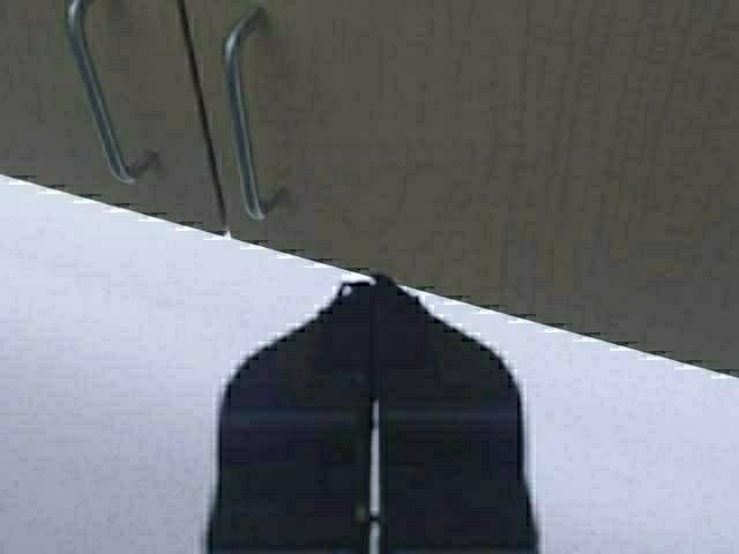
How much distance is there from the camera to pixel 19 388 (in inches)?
26.01

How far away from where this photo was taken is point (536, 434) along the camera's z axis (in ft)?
2.137

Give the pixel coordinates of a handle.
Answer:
(241, 115)

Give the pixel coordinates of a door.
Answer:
(520, 150)

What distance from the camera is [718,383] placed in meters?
0.696

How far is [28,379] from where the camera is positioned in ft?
2.194

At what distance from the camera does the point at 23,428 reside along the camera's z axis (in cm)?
63.3
